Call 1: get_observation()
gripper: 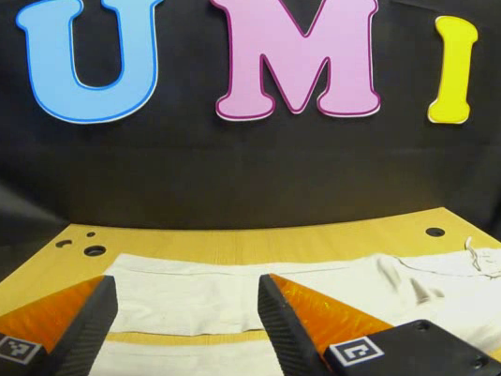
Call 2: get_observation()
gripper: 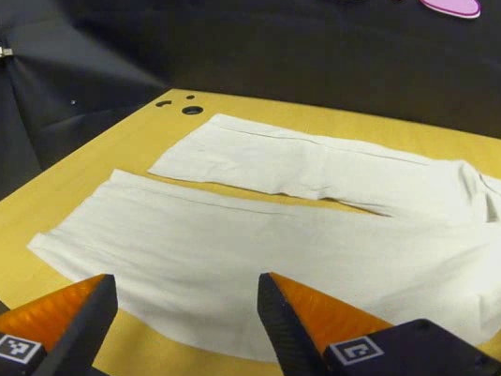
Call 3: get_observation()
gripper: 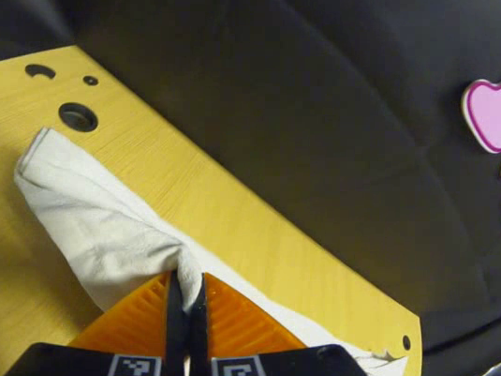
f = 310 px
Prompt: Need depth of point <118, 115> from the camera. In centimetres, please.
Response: Relative to the camera, point <118, 115> sits at a depth of 37.2 centimetres.

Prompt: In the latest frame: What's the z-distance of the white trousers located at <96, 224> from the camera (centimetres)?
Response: The estimated depth of the white trousers located at <96, 224> from the camera is 14.8 centimetres.

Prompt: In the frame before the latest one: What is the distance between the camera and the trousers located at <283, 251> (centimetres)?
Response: The range from the camera to the trousers located at <283, 251> is 37.2 centimetres.

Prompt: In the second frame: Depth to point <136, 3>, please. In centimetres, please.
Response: Seen from the camera, point <136, 3> lies at a depth of 56.6 centimetres.

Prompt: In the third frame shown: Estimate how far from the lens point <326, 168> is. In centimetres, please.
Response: In camera coordinates, point <326, 168> has a depth of 39.0 centimetres.

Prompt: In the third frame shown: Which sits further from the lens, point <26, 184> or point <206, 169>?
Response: Of the pair point <206, 169> and point <26, 184>, the one farther out is point <206, 169>.

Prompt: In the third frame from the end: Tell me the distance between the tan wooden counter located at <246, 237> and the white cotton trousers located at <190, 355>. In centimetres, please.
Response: The real-world distance between the tan wooden counter located at <246, 237> and the white cotton trousers located at <190, 355> is approximately 37.4 centimetres.

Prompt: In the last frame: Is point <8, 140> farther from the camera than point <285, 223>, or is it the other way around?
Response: Comparing how far point <8, 140> and point <285, 223> are from the camera, the farther is point <285, 223>.

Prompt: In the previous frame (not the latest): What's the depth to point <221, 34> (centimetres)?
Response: The image puts point <221, 34> at a depth of 60.9 centimetres.

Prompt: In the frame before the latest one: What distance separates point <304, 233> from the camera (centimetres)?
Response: From where the picture was taken, point <304, 233> is about 39.8 centimetres away.

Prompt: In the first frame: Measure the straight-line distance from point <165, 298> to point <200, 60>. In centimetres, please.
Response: The real-world distance between point <165, 298> and point <200, 60> is approximately 49.9 centimetres.

